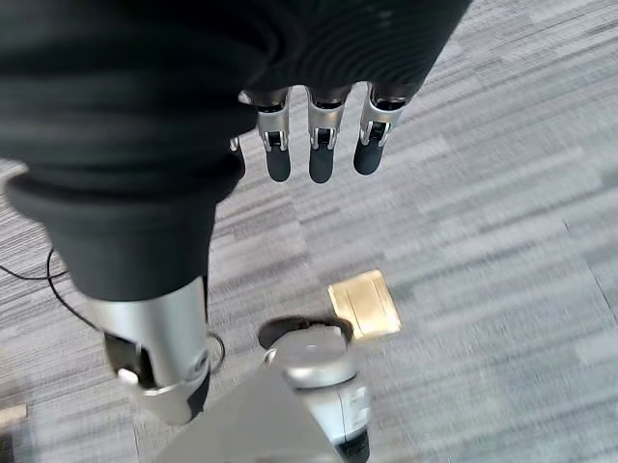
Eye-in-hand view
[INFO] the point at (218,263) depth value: 0.66 metres
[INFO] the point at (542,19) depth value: 0.62 metres
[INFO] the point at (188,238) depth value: 0.07 metres
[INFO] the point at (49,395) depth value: 0.71 metres
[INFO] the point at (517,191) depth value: 0.57 metres
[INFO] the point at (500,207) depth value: 0.58 metres
